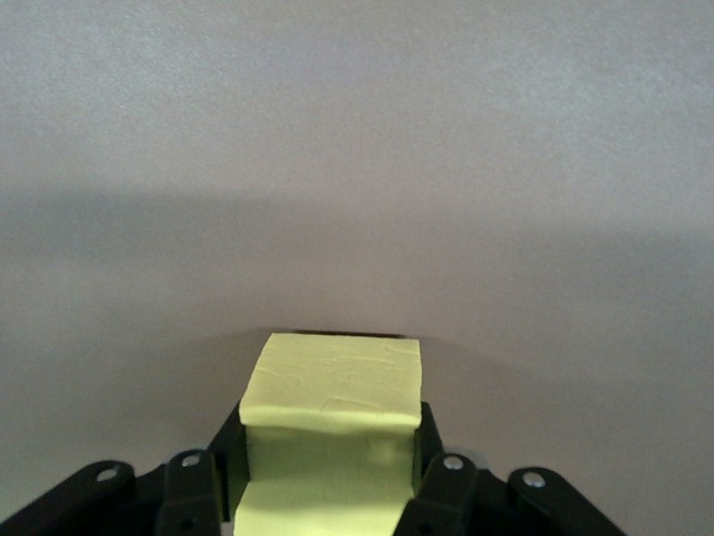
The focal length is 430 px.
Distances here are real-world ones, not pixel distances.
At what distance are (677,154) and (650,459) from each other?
0.142 meters

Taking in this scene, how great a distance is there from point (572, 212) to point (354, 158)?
9.3 cm

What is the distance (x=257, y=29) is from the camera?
16.6 cm

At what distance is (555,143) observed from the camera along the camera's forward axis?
17.2 cm

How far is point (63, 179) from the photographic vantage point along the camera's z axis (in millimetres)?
185

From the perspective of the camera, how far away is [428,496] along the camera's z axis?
0.097 meters

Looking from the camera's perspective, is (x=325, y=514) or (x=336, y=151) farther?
(x=336, y=151)

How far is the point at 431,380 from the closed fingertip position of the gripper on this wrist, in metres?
0.058

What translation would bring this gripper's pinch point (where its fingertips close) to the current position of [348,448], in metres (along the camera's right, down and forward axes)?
(0.007, -0.008, -0.031)

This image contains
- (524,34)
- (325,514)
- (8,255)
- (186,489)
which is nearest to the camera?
(186,489)

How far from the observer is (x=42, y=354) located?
20.7 centimetres

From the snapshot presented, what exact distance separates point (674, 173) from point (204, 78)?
19.2cm

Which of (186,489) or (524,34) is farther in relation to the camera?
(524,34)

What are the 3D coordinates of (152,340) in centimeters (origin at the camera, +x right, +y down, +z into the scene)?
(-9.8, 3.2, 20.3)

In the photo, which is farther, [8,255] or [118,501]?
[8,255]

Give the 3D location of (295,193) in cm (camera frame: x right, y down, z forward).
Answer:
(-2.7, -3.3, 18.2)

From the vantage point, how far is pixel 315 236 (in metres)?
0.186

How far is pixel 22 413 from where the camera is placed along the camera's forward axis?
216 mm

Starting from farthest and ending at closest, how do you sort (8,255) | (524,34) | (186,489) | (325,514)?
(8,255) > (524,34) > (325,514) > (186,489)

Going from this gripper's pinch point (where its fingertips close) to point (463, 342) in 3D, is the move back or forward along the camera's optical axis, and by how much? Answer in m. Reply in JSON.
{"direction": "forward", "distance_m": 0.031}

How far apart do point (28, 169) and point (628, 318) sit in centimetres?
26.9

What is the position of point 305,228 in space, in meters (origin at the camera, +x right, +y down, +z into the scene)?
(-0.024, -0.019, 0.185)

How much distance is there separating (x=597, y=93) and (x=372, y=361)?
0.135 metres

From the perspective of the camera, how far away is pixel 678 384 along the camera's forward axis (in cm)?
19.6

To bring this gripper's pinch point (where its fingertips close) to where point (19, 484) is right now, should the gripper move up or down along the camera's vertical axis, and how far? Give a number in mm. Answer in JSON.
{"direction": "down", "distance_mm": 50}

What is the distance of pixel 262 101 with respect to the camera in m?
0.173

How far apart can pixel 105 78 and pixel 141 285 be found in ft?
0.286
